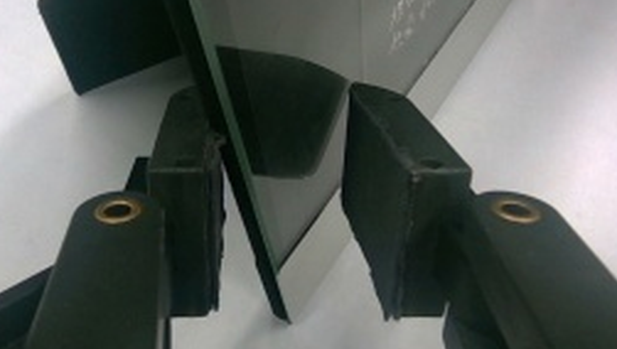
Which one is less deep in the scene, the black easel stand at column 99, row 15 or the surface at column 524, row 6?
the black easel stand at column 99, row 15
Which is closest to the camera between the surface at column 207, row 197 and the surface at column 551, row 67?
the surface at column 207, row 197
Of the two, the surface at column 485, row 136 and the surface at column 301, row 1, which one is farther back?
the surface at column 485, row 136
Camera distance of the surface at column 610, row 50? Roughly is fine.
19 centimeters
